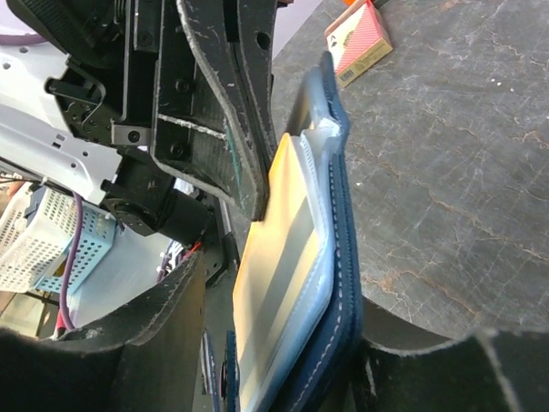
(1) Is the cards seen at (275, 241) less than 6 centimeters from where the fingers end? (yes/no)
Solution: yes
